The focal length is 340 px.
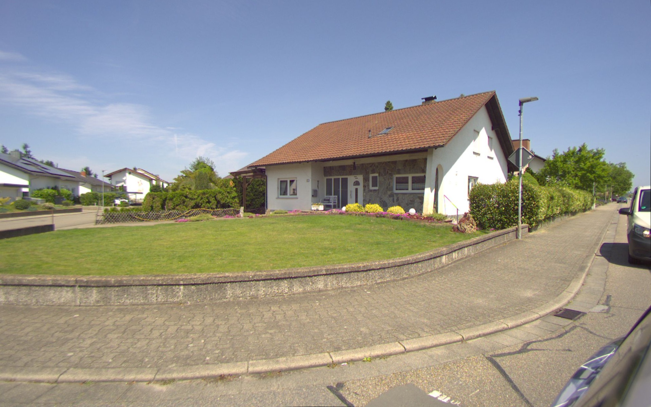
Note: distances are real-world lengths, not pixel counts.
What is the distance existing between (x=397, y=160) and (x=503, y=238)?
8.98 m

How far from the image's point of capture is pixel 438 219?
48.7 feet

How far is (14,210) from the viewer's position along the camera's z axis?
32306 mm

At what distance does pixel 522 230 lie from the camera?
39.9 feet

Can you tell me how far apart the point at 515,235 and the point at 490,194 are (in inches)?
150

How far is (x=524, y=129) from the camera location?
11.7m

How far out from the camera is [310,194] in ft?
71.2

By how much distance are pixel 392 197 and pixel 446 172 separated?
130 inches

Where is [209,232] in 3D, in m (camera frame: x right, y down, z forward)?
(-4.13, 1.18, 12.46)

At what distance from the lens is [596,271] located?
7.06 metres

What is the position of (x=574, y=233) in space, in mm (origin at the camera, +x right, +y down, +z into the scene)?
(10062, 1290, 13391)

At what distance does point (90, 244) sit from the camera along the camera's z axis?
9.98 metres

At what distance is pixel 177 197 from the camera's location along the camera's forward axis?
2363 cm

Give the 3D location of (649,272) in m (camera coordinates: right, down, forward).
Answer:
(6.74, 1.44, 6.91)

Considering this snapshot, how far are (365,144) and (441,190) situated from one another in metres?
4.85

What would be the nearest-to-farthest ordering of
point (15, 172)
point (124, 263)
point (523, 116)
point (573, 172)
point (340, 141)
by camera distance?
point (124, 263) < point (523, 116) < point (340, 141) < point (573, 172) < point (15, 172)

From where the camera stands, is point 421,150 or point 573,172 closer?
point 421,150

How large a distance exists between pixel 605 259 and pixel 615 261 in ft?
0.95

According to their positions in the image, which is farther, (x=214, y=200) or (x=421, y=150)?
(x=214, y=200)

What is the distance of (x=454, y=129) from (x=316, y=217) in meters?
7.78

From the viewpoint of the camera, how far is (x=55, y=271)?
6.51 m

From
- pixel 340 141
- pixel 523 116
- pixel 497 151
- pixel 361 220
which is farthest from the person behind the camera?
pixel 497 151
